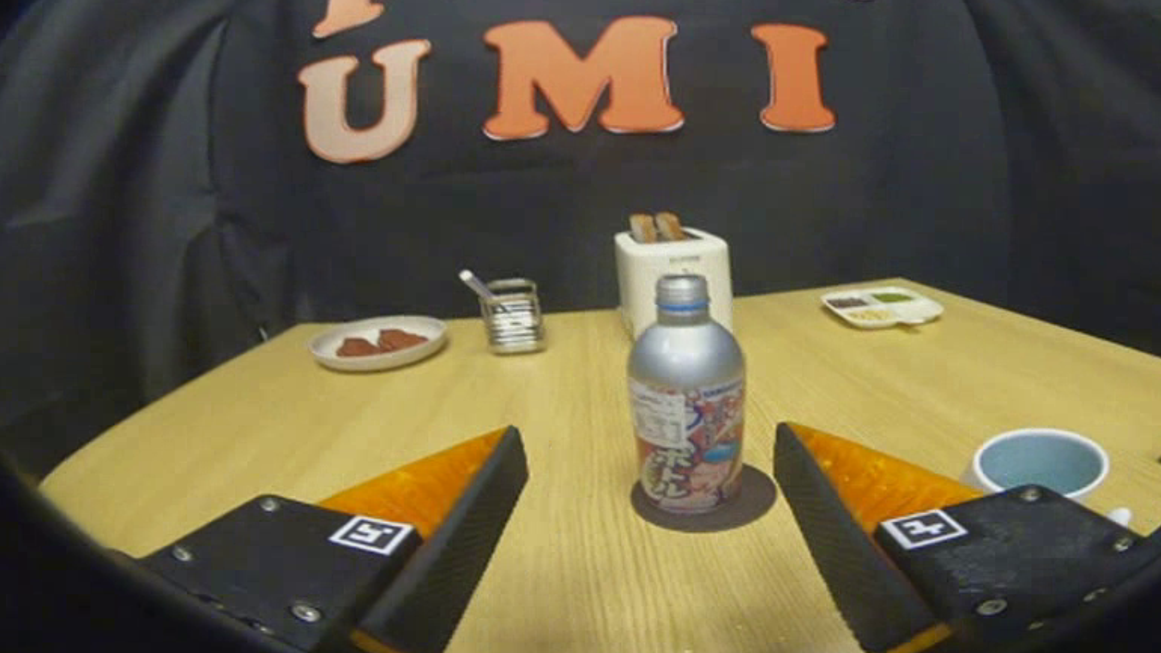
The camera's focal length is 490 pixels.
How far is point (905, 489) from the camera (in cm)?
8.8
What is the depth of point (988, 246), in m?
0.786
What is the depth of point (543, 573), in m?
0.200
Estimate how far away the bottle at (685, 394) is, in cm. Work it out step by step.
Actual size ≈ 5.8 cm
Edge pixels: (629, 394), (745, 394)
Size in the image = 745 - 629 = 116 px
Distance = focal length × actual size / size in the image = 490 × 5.8 / 116 = 24.5 cm
